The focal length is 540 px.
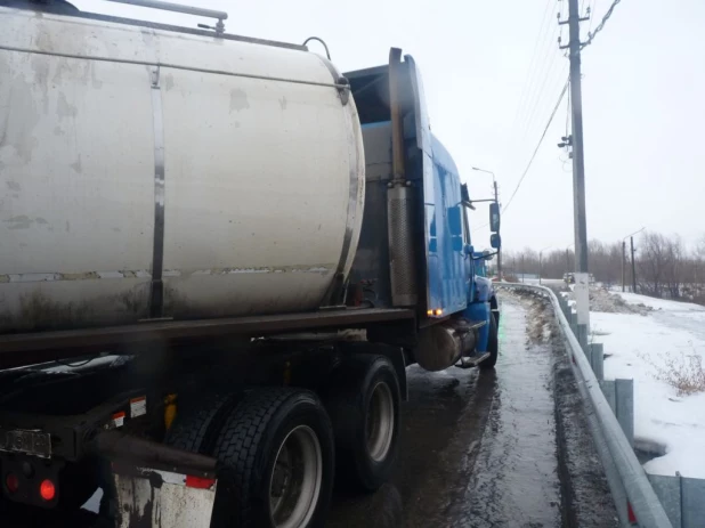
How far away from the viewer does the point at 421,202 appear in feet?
16.5

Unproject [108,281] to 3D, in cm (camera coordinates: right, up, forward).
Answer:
(-123, -9, 275)

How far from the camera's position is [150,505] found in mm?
2684

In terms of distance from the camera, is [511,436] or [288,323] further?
[511,436]

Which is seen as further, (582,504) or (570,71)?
(570,71)

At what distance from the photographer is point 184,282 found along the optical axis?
9.87ft

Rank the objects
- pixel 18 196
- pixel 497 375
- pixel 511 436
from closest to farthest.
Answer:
pixel 18 196 < pixel 511 436 < pixel 497 375

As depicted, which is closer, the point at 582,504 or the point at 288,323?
the point at 288,323

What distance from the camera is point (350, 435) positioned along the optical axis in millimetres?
4086

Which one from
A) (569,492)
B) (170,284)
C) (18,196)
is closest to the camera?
(18,196)

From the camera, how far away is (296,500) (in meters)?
3.54

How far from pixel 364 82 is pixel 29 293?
4.04 metres

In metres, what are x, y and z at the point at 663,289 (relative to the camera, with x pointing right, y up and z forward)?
(33.75, -2.73, 59.03)

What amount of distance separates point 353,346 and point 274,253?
5.16 ft

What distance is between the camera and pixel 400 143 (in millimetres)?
5035

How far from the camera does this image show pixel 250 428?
3.06 metres

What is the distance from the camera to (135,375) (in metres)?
3.32

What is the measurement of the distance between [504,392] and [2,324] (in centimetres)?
663

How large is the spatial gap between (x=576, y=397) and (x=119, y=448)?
241 inches

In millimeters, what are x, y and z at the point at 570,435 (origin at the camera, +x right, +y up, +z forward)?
(2303, -1804, 5730)

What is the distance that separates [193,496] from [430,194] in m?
3.56

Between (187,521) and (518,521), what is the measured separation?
7.79 ft

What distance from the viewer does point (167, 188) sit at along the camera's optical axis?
2.84m
